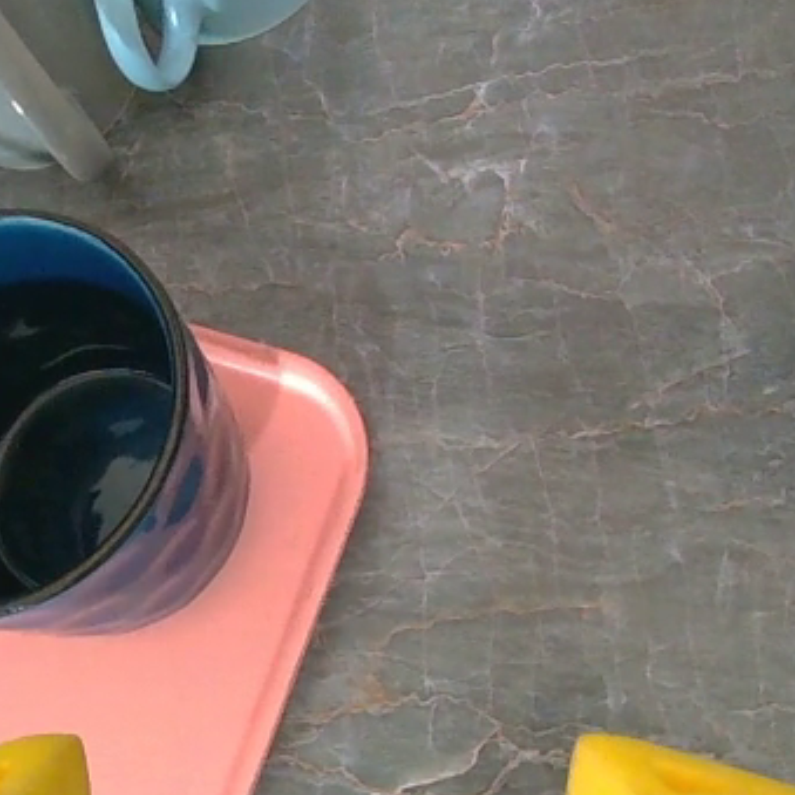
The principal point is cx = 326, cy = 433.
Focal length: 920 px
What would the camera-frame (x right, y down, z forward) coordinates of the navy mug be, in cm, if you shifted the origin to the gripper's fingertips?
(-8.8, -3.1, 16.2)
